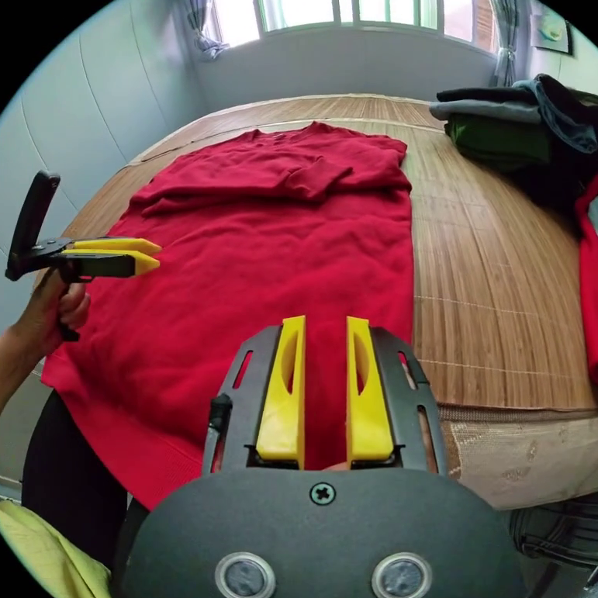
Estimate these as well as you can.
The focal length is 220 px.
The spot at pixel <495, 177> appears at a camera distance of fifteen inches.
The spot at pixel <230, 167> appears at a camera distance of nineteen inches.
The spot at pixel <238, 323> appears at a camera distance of nine inches.
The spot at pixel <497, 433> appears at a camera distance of five inches.
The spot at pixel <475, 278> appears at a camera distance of nine inches.
